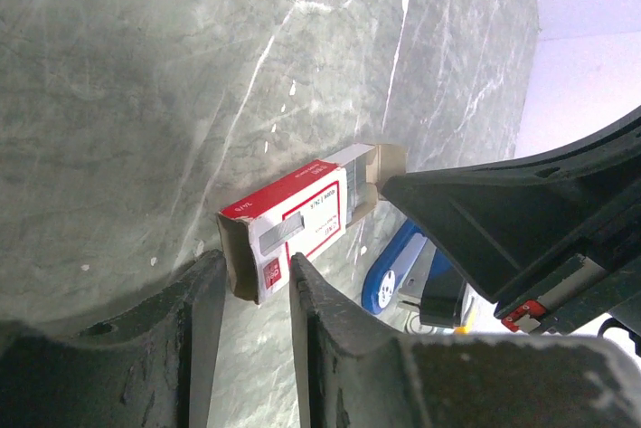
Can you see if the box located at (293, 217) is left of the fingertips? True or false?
false
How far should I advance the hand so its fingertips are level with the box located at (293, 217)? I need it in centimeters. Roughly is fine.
Still 2cm.
